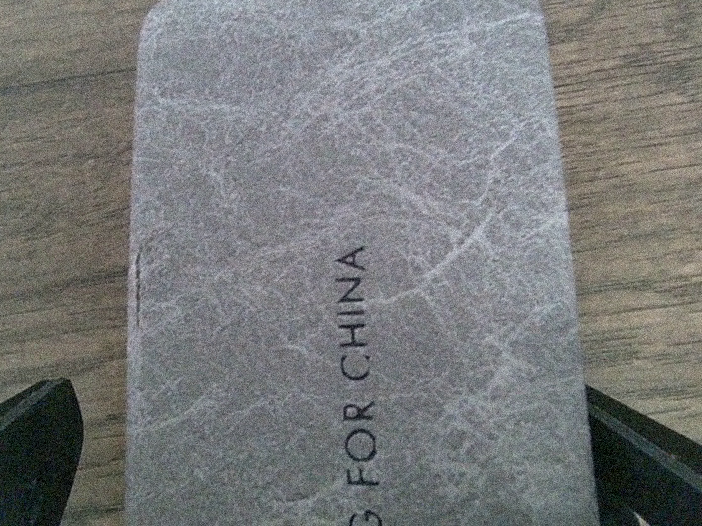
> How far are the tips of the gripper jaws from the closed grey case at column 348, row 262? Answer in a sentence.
The distance from the fingertips to the closed grey case at column 348, row 262 is 1.5 inches.
